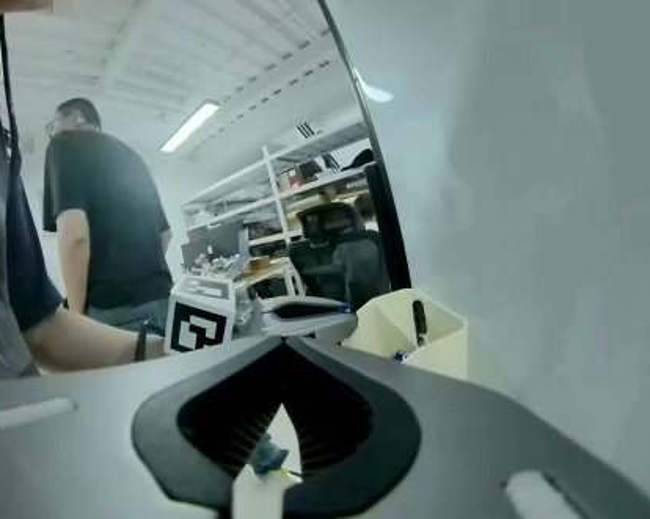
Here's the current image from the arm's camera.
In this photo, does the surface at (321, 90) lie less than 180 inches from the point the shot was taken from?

yes

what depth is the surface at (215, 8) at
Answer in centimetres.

The surface at (215, 8) sits about 106.1 centimetres away.

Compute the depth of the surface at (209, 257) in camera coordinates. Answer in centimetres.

It's about 258.6 centimetres away.

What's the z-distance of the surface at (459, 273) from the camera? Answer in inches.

7.9 inches or so.

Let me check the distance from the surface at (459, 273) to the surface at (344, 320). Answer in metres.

About 0.119 metres.

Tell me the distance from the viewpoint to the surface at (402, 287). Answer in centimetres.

32.7 centimetres from the camera.

